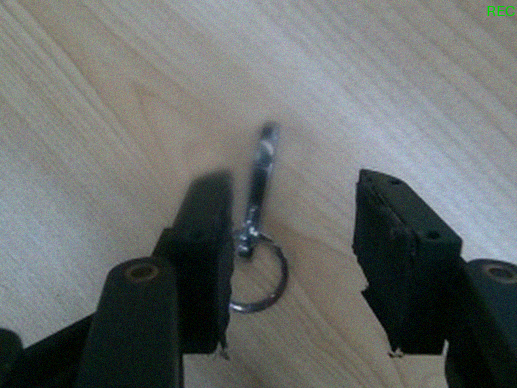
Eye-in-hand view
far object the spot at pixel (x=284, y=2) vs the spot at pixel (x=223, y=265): The spot at pixel (x=284, y=2)
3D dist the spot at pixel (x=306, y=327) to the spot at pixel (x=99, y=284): 8 centimeters
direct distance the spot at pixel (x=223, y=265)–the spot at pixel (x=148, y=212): 8 centimeters
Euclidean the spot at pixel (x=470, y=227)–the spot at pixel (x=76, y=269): 15 centimeters
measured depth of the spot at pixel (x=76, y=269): 15 centimeters
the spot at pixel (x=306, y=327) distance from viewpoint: 15 centimeters
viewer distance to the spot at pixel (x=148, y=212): 15 centimeters
